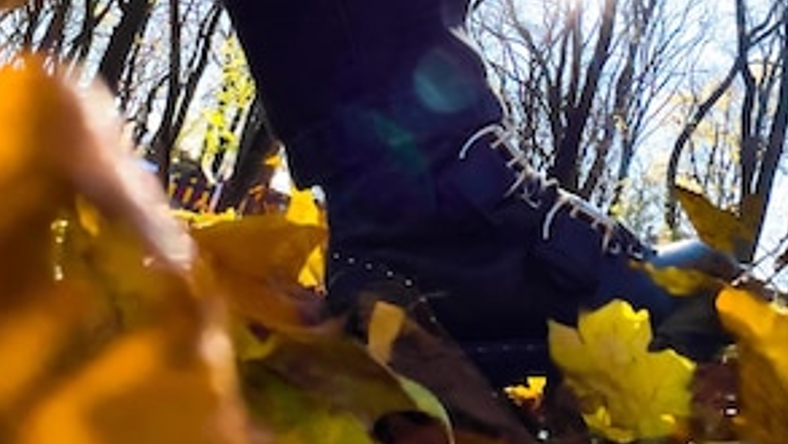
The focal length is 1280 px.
Of the point at [1, 442] and the boot laces at [552, 195], which lies nearer to the camera? Answer in a sentence. -> The point at [1, 442] is the nearer one.
Tell me how far into the scene the point at [442, 230] sits, measured from the camera. [mm] Tell me briefly. -> 668 millimetres, roughly.
Please report the distance between the lens and the point at [63, 340]. [mm] Answer in a sentence. -> It's 234 millimetres away.
How far from the camera would you say the point at [52, 168] is (mm)? Answer in a sentence. -> It's 234 millimetres away.
